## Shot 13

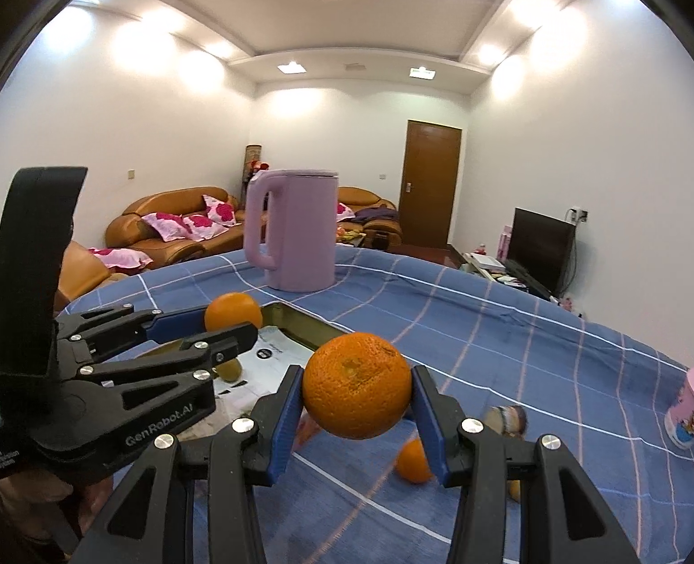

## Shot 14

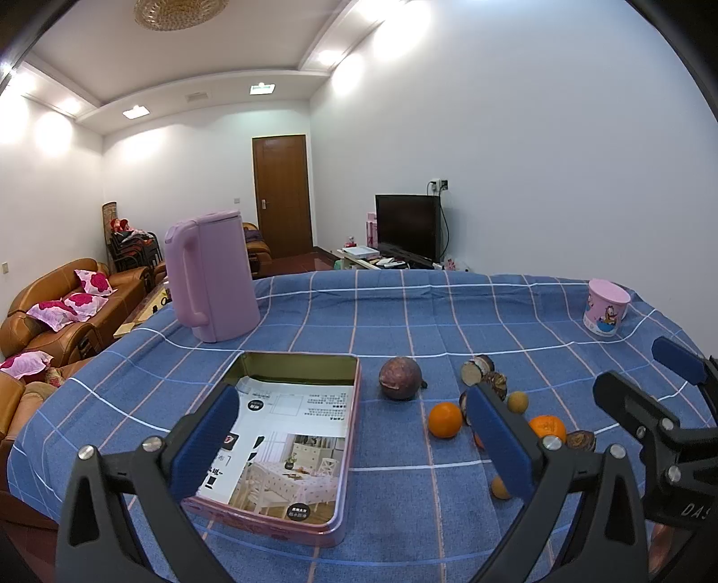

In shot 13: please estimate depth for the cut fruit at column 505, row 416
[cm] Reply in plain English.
Roughly 19.2 centimetres.
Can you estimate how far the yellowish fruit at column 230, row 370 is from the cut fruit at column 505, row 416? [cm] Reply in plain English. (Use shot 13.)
Roughly 26.5 centimetres in a straight line.
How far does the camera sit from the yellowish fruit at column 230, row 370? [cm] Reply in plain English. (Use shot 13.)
Roughly 25.1 centimetres.
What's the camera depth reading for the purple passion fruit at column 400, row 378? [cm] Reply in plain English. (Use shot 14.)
27.9 centimetres or so.
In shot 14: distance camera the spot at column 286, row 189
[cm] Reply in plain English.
About 406.8 centimetres from the camera.
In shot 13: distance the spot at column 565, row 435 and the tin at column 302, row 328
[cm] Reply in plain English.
approx 33.5 centimetres
